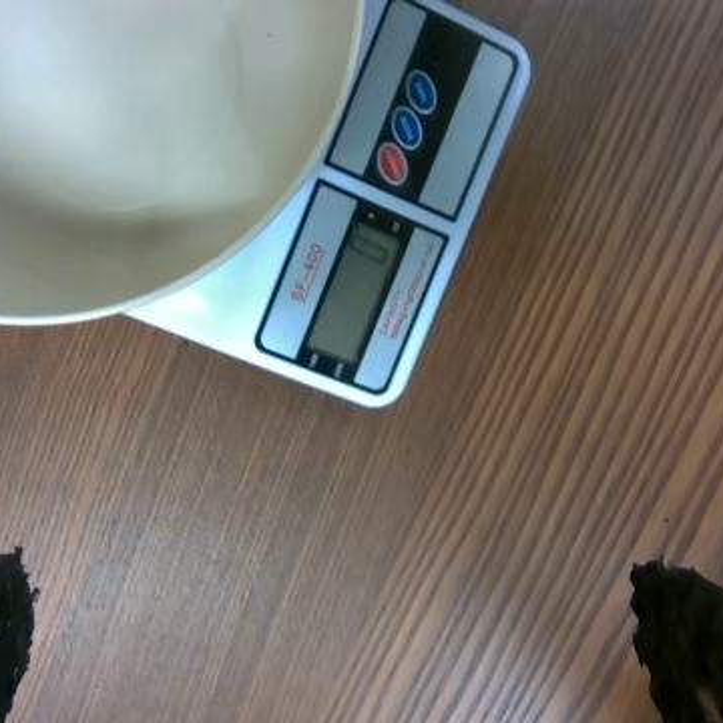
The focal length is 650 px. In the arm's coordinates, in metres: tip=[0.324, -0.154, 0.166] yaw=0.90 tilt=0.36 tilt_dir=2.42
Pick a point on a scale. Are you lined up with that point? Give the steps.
Scale: pixel (318, 304)
Going straight down, the gripper lands at: (340, 405)
Offset right in the picture ~ -0.009 m
Offset up in the picture ~ 0.042 m
Picture right, in the arm's axes = (cos(yaw), sin(yaw)) = (cos(0.90), sin(0.90)) = (0.622, 0.783)
Picture up, in the arm's axes = (-sin(yaw), cos(yaw)) = (-0.783, 0.622)
Move = offset right * picture right + offset up * picture up = -0.009 * (0.622, 0.783) + 0.042 * (-0.783, 0.622) = (-0.038, 0.019) m
Target = tip + move = (0.324, -0.154) + (-0.038, 0.019) = (0.286, -0.135) m
Distance to move = sqrt((-0.038)**2 + 0.019**2) = 0.042 m
Lined up (within 0.02 m)? 0.042 >= 0.02, so no
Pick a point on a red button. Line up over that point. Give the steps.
Red button: pixel (394, 167)
Going straight down, the gripper lands at: (340, 405)
Offset right in the picture ~ 0.020 m
Offset up in the picture ~ 0.094 m
Picture right, in the arm's axes = (cos(yaw), sin(yaw)) = (cos(0.90), sin(0.90)) = (0.622, 0.783)
Picture up, in the arm's axes = (-sin(yaw), cos(yaw)) = (-0.783, 0.622)
Move = offset right * picture right + offset up * picture up = 0.020 * (0.622, 0.783) + 0.094 * (-0.783, 0.622) = (-0.061, 0.074) m
Target = tip + move = (0.324, -0.154) + (-0.061, 0.074) = (0.263, -0.080) m
Distance to move = sqrt((-0.061)**2 + 0.074**2) = 0.096 m
Already lined up (within 0.02 m)? 0.096 >= 0.02, so no
